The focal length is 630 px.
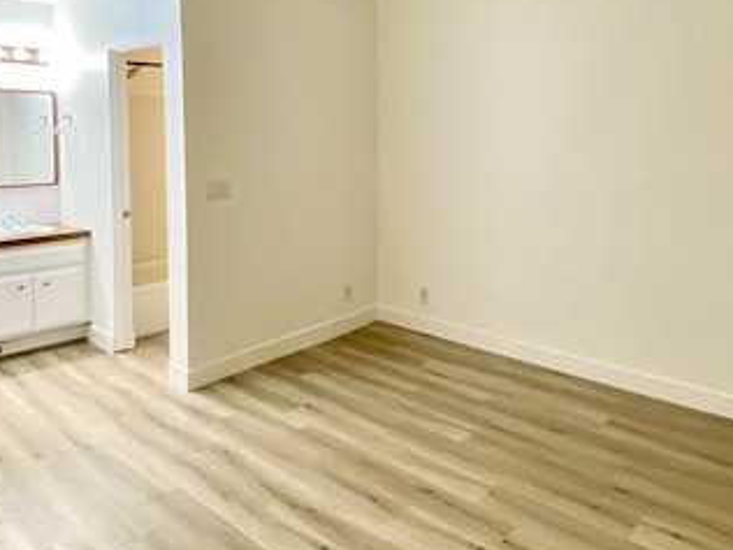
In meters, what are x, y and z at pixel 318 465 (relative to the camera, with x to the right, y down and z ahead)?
(-0.20, 0.82, 3.04)

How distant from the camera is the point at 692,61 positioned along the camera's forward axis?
3.08 m

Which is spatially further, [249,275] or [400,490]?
[249,275]

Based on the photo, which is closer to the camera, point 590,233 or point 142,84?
point 590,233

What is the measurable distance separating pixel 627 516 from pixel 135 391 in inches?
106

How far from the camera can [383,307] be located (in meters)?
4.94

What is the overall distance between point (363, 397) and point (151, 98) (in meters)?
2.94

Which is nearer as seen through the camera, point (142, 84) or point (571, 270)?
point (571, 270)

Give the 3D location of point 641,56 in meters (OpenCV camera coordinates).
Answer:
(1.52, -1.20, 3.25)

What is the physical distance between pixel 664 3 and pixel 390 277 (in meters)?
2.66

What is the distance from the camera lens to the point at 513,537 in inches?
99.1

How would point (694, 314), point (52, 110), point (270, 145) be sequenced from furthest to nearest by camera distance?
point (52, 110) > point (270, 145) > point (694, 314)

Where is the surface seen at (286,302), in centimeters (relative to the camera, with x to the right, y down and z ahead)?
(-51, 15, 431)

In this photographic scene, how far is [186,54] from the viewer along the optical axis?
11.3 feet

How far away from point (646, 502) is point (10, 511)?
8.33 feet

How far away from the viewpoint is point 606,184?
354 cm

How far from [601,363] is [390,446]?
56.5 inches

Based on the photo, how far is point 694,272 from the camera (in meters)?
3.31

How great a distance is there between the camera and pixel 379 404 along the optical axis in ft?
11.8

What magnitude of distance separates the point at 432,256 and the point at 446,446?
1659 mm

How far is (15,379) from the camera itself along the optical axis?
410cm

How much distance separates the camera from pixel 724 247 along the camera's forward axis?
3177mm

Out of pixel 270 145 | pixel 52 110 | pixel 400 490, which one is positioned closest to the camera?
pixel 400 490
